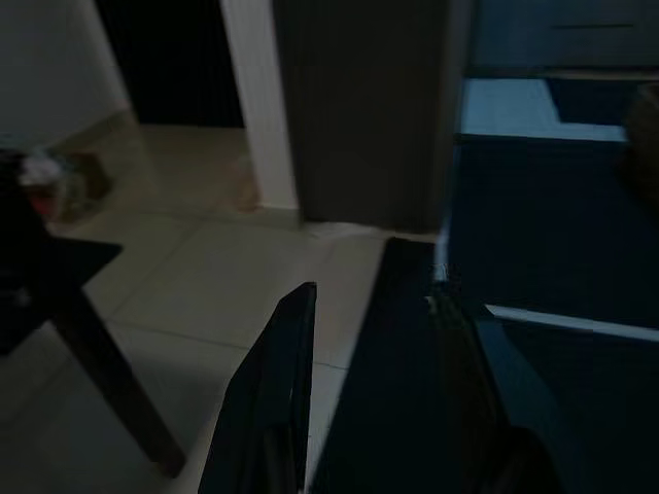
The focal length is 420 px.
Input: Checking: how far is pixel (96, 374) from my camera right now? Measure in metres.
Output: 0.612 m.
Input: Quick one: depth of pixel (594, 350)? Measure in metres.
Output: 0.925 m.
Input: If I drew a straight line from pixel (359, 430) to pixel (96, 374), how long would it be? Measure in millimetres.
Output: 489 mm.
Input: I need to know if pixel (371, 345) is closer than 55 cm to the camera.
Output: No.
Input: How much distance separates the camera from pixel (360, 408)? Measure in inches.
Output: 34.0 in.
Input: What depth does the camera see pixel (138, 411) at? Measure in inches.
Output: 27.3 in.
